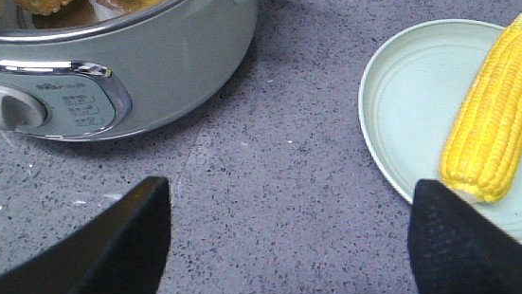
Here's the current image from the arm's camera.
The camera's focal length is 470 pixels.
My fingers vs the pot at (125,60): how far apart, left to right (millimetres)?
96 mm to the left
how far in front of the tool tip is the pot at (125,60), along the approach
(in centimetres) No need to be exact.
about 16 cm
